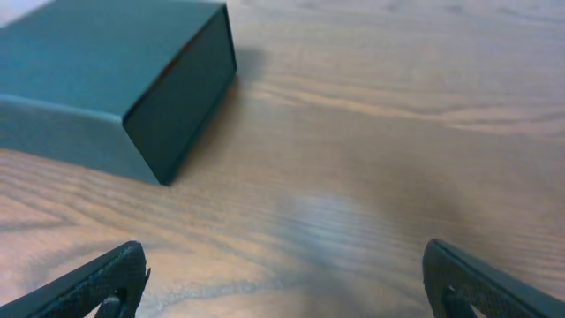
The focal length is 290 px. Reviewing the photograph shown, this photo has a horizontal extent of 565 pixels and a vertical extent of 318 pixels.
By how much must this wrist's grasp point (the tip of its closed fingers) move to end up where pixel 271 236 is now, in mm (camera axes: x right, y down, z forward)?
(-6, 28, 132)

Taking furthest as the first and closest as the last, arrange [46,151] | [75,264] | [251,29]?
[251,29], [46,151], [75,264]

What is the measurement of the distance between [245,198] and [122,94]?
0.409 ft

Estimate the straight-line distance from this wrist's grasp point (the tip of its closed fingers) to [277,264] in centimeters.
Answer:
12.6

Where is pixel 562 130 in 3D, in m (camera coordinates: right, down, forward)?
(0.281, -0.027, 0.282)

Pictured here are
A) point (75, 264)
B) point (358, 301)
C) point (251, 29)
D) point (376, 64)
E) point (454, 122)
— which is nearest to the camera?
point (358, 301)

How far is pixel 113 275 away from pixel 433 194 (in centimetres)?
24.2

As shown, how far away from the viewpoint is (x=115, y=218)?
0.793 feet

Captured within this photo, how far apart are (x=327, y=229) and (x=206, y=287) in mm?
100

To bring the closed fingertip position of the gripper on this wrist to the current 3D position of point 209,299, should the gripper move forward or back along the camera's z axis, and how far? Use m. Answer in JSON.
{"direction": "forward", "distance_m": 0.105}

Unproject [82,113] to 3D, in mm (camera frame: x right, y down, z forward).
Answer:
(-138, -31, 199)

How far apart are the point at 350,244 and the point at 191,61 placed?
0.678ft

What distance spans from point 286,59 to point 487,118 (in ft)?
0.781

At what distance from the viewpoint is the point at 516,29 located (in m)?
0.399

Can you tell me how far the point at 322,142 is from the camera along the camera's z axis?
0.932 ft

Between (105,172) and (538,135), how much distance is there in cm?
42.3

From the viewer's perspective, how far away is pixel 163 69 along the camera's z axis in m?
0.221

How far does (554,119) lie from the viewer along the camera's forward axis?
0.291 m

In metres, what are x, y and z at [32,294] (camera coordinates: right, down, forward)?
(-0.055, 0.030, 0.063)

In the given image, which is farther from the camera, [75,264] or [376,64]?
[376,64]

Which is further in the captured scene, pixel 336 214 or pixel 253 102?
pixel 253 102

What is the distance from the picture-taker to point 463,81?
1.097 feet

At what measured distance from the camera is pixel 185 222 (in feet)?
0.778

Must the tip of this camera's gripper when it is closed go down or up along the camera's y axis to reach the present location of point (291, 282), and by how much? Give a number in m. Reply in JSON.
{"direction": "down", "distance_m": 0.055}

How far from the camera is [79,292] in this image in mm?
68

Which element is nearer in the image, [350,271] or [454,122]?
[350,271]

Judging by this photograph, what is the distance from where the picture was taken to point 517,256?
210 mm
